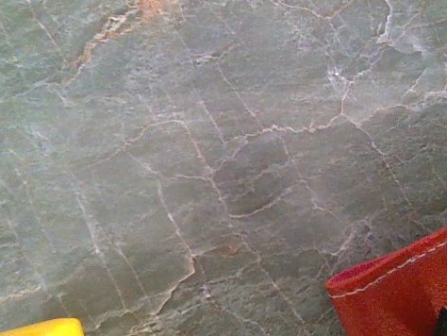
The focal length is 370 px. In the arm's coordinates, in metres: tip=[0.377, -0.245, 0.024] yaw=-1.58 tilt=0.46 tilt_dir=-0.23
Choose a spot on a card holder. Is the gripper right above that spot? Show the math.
Card holder: pixel (446, 293)
Going straight down, the gripper lands at: (254, 314)
Offset right in the image ≈ 0.050 m
Offset up in the image ≈ 0.006 m
Image right, in the arm's axes = (cos(yaw), sin(yaw)) = (cos(-1.58), sin(-1.58)) = (-0.009, -1.000)
Image up, in the arm's axes = (-sin(yaw), cos(yaw)) = (1.000, -0.009)
Move = offset right * image right + offset up * image up = 0.050 * (-0.009, -1.000) + 0.006 * (1.000, -0.009) = (0.006, -0.050) m
Goal = tip + move = (0.377, -0.245) + (0.006, -0.050) = (0.383, -0.295) m
Length of the move = sqrt(0.006^2 + (-0.050)^2) = 0.050 m
Lined up (within 0.02 m)? 0.050 >= 0.02, so no
